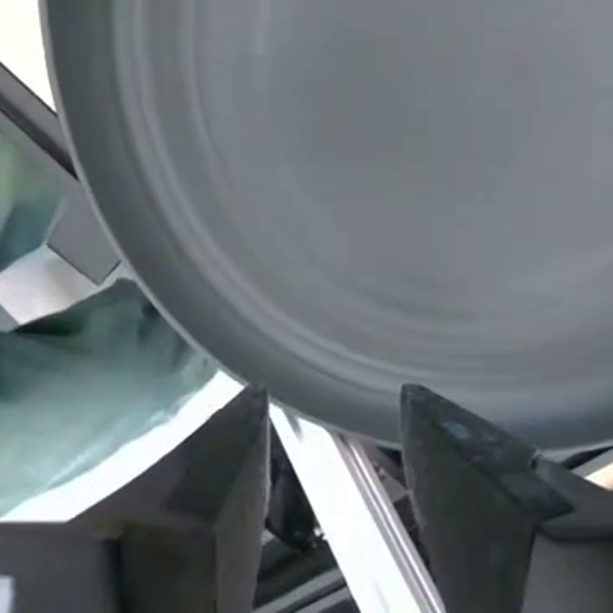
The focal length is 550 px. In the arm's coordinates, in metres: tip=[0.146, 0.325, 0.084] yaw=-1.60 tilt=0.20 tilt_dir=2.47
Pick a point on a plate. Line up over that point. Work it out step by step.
Plate: at (484, 198)
Spot straight below the gripper: (354, 221)
Error right in the picture ≈ 0.044 m
Error up in the picture ≈ 0.009 m
Picture right, in the arm's axes = (cos(yaw), sin(yaw)) = (cos(-1.60), sin(-1.60)) = (-0.029, -1.000)
Picture up, in the arm's axes = (-sin(yaw), cos(yaw)) = (1.000, -0.029)
Move = error right * picture right + error up * picture up = 0.044 * (-0.029, -1.000) + 0.009 * (1.000, -0.029) = (0.008, -0.044) m
New position = tip + move = (0.146, 0.325) + (0.008, -0.044) = (0.154, 0.281) m
Distance to move = sqrt(0.008^2 + (-0.044)^2) = 0.045 m
Lined up to begin with (within 0.02 m)? 0.045 >= 0.02, so no
